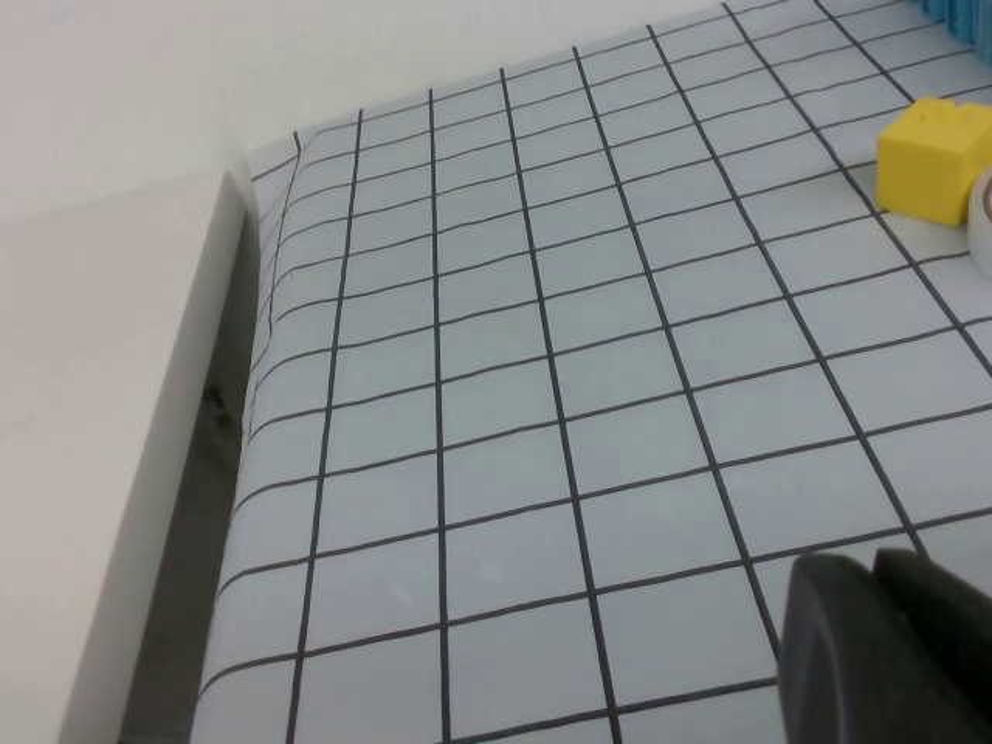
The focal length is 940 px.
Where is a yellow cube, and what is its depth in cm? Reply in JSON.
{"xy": [933, 155], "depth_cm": 36.0}
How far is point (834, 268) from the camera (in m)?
0.37
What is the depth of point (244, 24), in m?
0.58
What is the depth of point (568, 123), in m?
0.53
